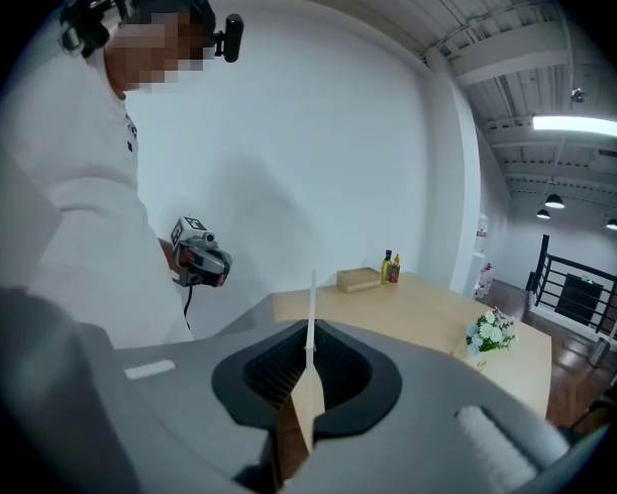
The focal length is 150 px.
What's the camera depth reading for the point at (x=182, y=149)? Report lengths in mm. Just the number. 491
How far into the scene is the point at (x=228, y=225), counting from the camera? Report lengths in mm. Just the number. 632
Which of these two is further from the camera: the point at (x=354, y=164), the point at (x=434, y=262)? point at (x=434, y=262)
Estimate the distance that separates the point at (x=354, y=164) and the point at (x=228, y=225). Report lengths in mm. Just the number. 717
